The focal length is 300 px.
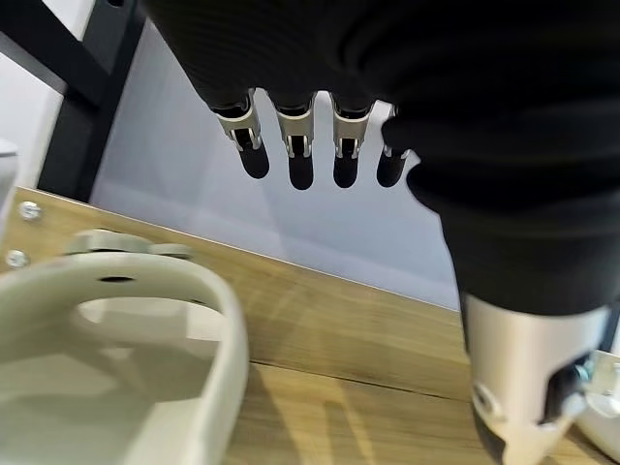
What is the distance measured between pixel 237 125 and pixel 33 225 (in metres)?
0.159

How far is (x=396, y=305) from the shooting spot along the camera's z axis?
0.933 feet

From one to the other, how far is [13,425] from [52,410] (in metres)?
0.014

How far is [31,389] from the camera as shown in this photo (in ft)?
0.459

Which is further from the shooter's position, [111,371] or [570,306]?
[111,371]

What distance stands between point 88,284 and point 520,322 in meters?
0.163

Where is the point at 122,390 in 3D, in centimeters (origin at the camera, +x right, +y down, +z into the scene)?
(-10.2, 7.4, 15.9)

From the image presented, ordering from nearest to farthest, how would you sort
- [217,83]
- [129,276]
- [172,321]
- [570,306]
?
[570,306], [217,83], [129,276], [172,321]

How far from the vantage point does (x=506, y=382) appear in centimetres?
7.5

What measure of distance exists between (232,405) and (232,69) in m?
0.110

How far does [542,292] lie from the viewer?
61 mm

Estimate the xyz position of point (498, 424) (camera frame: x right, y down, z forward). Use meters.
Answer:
(0.049, 0.047, 0.081)

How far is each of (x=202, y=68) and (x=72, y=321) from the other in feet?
0.547

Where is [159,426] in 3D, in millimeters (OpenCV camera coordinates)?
(-78, 87, 150)

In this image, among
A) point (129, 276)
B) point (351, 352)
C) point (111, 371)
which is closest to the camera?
point (129, 276)

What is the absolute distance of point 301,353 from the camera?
0.846 ft

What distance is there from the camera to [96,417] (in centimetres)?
14.4

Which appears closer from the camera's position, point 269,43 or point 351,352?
point 269,43

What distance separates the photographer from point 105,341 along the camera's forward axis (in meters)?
0.178

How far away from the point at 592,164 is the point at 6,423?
0.688 ft

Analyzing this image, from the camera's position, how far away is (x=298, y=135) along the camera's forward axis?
0.539ft

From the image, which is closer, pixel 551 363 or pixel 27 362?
pixel 551 363

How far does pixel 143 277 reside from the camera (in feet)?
0.461
